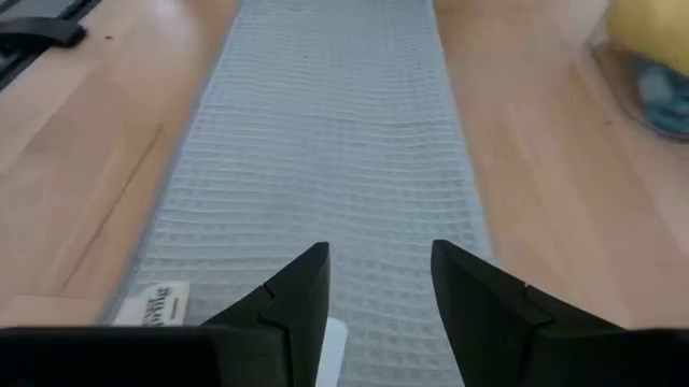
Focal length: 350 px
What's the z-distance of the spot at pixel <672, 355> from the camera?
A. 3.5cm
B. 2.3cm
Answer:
A.
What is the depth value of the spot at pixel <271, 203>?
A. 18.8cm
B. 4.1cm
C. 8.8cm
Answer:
A.
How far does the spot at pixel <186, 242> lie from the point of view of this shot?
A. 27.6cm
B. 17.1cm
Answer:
B.
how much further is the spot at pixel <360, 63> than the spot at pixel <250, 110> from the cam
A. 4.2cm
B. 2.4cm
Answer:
A.
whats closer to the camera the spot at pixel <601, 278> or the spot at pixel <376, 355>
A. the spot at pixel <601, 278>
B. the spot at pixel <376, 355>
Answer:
B.
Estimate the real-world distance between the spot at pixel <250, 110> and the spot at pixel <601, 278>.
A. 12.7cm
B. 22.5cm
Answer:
B.
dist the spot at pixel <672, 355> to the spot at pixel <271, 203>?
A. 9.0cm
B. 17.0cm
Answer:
B.
